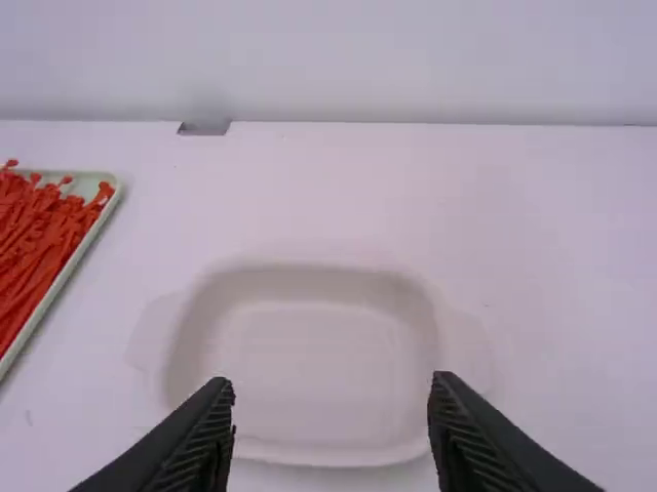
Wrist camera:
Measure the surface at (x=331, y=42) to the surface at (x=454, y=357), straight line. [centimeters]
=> 37.1 centimeters
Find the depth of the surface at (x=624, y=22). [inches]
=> 16.1 inches
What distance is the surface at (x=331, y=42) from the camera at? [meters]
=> 0.454 meters
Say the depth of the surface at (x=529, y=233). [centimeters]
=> 37.1 centimeters
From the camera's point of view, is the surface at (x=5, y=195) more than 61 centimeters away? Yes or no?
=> no
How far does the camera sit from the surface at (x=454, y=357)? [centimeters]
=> 25.7 centimeters
